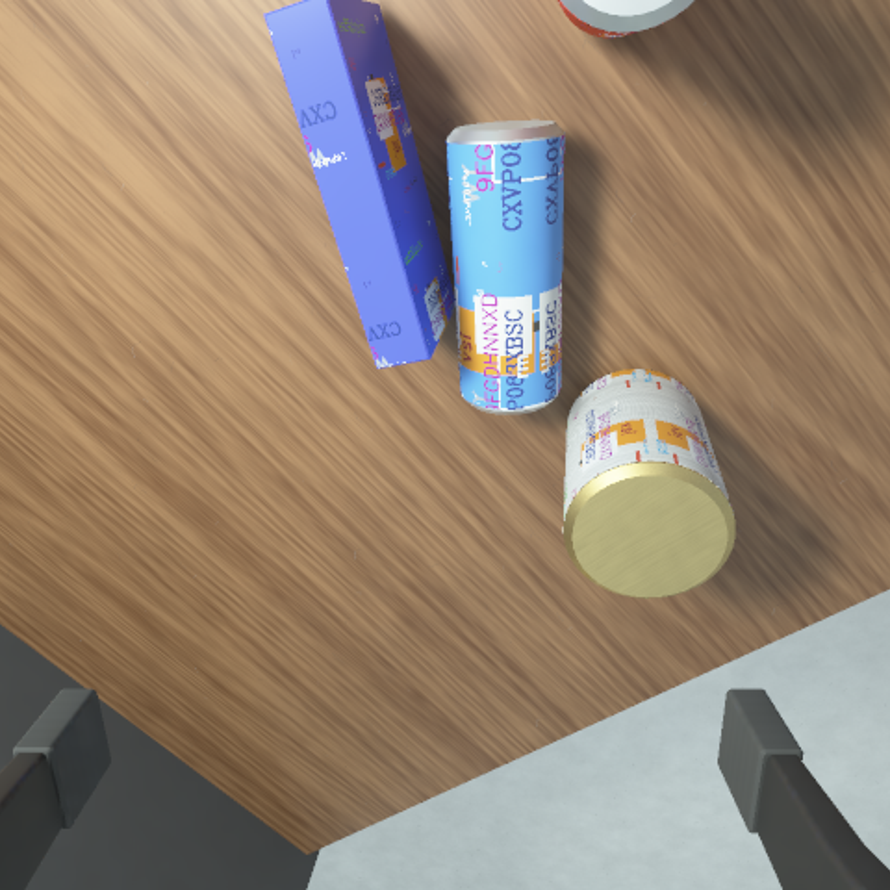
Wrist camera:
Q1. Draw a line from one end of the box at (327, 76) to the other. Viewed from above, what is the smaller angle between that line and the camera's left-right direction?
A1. Roughly 75 deg.

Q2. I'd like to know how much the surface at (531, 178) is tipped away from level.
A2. Roughly 30 deg.

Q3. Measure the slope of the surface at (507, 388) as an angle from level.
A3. Roughly 2 deg.

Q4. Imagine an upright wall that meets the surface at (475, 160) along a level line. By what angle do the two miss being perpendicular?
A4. Roughly 24 deg.

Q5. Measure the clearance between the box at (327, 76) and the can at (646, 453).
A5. Roughly 8.5 cm.

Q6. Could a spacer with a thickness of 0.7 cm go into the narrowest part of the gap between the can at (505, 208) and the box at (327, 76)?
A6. No.

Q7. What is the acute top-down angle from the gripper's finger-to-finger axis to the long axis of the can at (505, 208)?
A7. Roughly 88 deg.

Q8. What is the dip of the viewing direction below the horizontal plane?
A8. Roughly 60 deg.

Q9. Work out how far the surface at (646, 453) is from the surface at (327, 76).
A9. Roughly 19.9 cm.

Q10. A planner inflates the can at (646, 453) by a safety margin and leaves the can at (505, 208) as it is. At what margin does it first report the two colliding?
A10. Roughly 1.6 cm.

